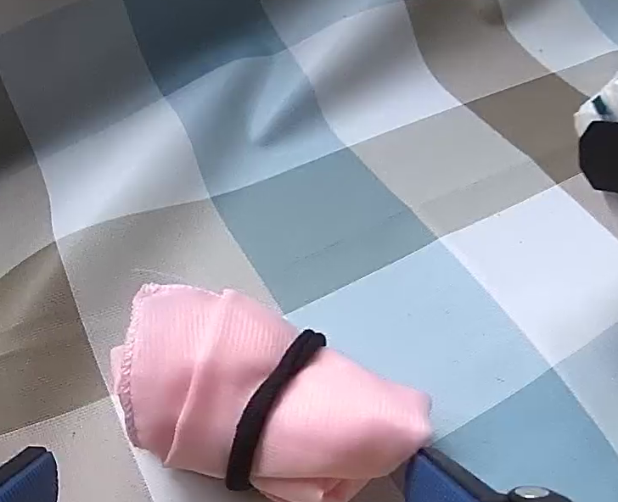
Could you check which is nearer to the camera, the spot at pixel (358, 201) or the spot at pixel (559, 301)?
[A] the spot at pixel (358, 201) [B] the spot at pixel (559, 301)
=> B
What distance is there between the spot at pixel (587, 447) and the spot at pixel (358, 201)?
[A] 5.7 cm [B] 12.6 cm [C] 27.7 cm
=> B
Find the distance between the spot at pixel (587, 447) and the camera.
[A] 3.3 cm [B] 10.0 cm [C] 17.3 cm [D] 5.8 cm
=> C
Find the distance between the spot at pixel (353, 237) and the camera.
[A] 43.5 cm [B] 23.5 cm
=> B
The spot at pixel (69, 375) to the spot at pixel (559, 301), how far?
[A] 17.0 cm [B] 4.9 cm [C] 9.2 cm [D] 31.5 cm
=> A
